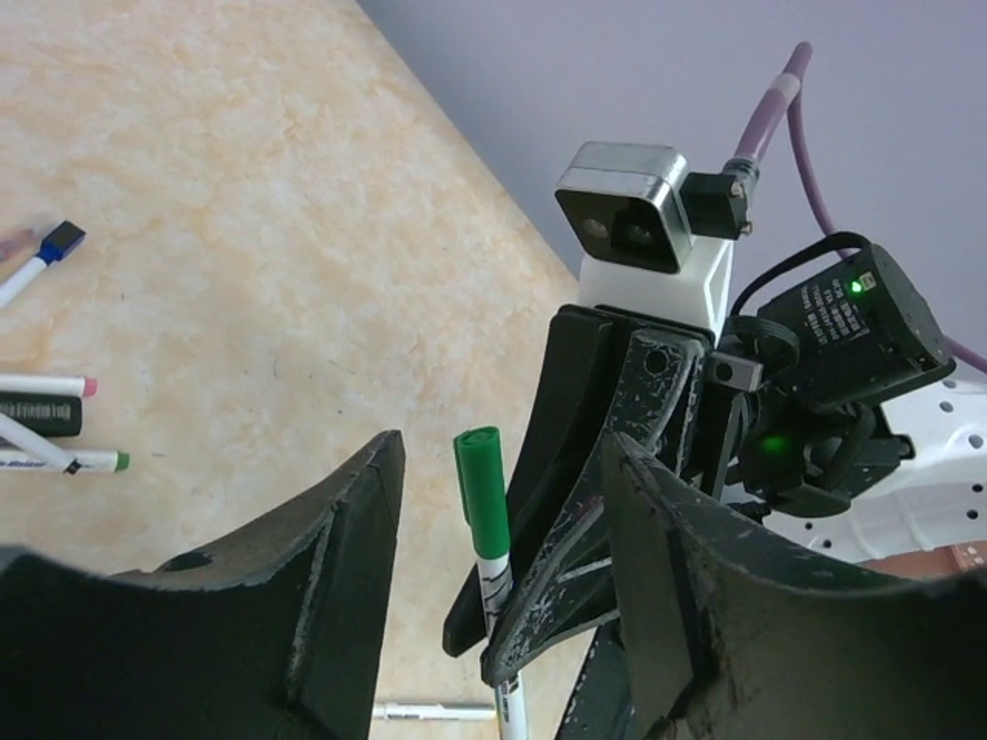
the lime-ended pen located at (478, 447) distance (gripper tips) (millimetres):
9
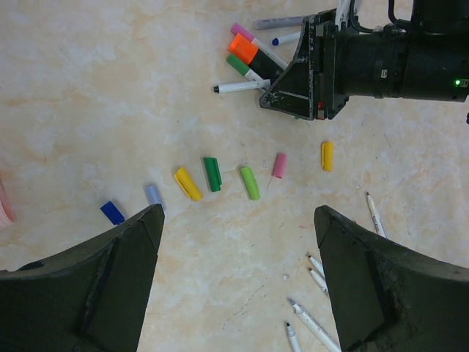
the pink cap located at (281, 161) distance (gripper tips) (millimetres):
229
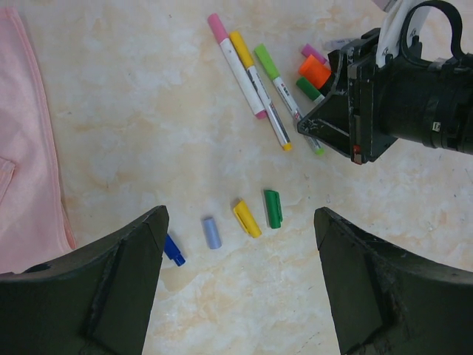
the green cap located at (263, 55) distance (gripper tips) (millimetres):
230
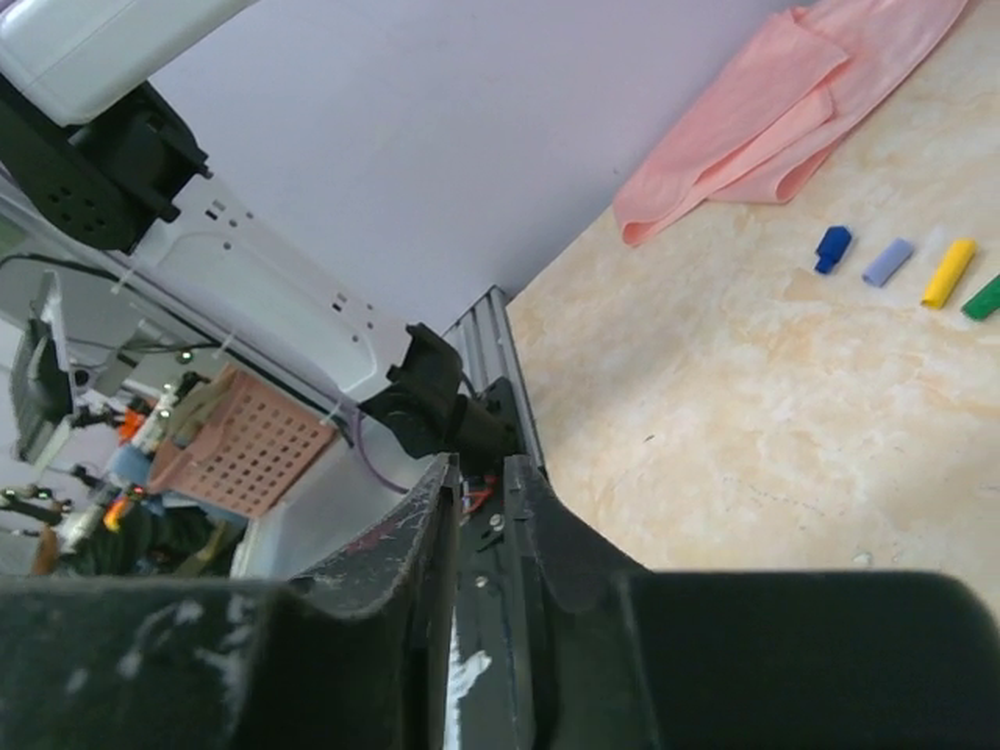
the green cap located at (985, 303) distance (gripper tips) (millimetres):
309
